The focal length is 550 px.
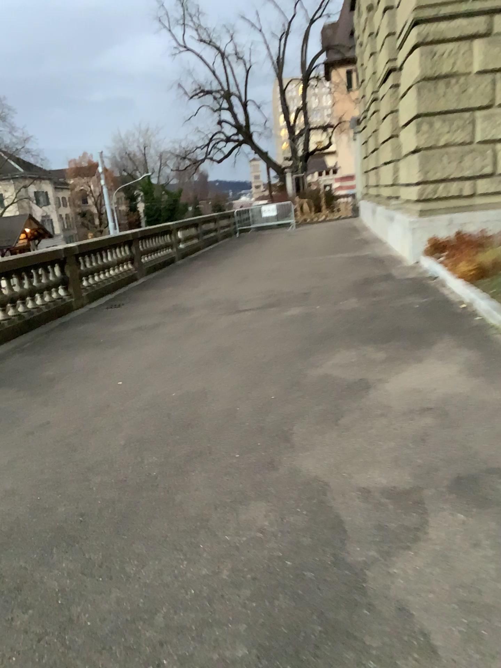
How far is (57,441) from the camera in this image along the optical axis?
12.1 feet

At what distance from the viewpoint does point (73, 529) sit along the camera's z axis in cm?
261

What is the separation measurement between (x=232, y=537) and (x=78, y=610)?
67 cm

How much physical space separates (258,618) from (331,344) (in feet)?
10.3

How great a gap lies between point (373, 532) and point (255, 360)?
2.60m

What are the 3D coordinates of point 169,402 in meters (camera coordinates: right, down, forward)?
(-0.59, 0.56, 4.10)

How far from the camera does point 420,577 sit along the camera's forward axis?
2.02 m

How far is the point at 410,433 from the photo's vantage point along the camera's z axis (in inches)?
122

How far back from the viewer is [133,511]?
2.69m

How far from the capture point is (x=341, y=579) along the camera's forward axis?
2061 millimetres

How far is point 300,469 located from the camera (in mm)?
2885

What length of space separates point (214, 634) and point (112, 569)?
23.2 inches

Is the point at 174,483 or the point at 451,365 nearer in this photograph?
the point at 174,483

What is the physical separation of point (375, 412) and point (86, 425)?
1992 millimetres

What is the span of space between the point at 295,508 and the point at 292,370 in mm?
1925

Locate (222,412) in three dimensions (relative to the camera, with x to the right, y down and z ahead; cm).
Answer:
(-19, 59, 378)

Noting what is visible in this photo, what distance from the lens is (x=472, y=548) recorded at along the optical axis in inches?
83.8

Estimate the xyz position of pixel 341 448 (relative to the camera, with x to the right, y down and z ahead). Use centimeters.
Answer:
(51, 67, 305)

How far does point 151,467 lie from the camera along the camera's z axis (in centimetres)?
312
